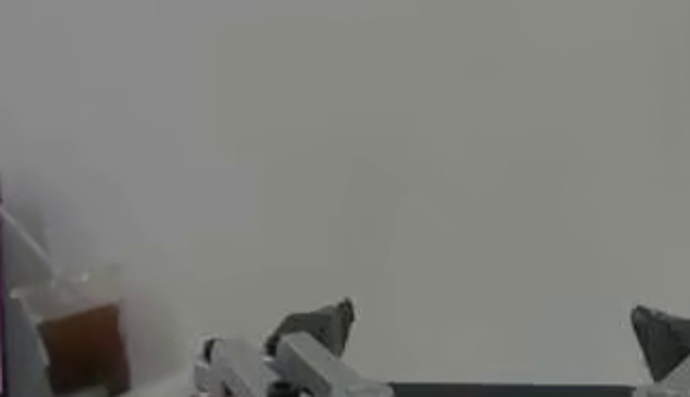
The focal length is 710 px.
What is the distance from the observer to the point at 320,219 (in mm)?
715

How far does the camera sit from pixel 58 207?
2.652 ft

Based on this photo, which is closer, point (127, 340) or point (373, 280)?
point (373, 280)

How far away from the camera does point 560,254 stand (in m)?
0.641

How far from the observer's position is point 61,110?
79.5 centimetres

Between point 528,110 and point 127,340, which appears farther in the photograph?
point 127,340

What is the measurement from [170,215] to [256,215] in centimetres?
9.4

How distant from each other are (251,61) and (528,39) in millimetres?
276

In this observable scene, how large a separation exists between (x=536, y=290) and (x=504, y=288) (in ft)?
0.100

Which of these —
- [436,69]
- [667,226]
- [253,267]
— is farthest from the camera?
[253,267]

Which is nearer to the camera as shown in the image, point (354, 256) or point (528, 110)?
point (528, 110)

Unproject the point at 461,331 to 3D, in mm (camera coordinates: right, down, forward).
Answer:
(113, 127, 679)

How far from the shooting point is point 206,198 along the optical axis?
0.752 m

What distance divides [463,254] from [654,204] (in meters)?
0.184

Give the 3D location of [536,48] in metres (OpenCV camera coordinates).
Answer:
(0.177, -0.139, 0.629)

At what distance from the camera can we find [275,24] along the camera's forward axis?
709mm

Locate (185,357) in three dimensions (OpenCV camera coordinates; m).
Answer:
(-0.159, 0.161, 0.777)

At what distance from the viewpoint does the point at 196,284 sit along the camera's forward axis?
2.514 feet

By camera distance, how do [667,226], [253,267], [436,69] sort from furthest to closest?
[253,267], [436,69], [667,226]

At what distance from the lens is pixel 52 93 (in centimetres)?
79.6

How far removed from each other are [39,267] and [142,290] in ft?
0.363

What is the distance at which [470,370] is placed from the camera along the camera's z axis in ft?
2.233

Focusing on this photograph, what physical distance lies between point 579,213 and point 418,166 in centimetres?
15.9
